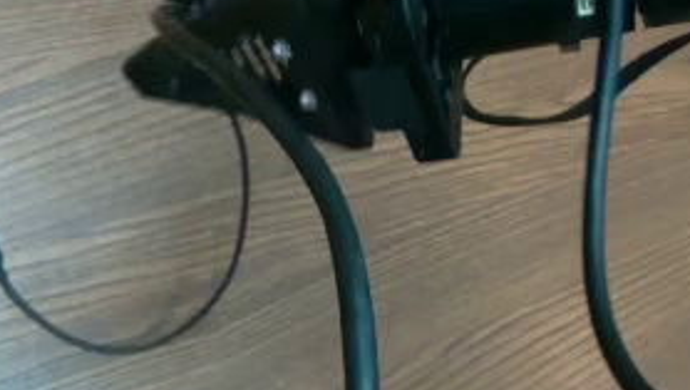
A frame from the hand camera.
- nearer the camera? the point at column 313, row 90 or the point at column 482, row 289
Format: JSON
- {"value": "point at column 313, row 90"}
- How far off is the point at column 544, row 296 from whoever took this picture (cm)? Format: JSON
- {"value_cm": 68.3}
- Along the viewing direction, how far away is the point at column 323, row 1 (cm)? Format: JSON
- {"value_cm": 21.9}
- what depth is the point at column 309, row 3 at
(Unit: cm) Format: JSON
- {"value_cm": 22.1}
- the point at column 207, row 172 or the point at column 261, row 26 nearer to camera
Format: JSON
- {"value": "point at column 261, row 26"}
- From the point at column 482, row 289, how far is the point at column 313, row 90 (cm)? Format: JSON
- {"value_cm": 44.7}
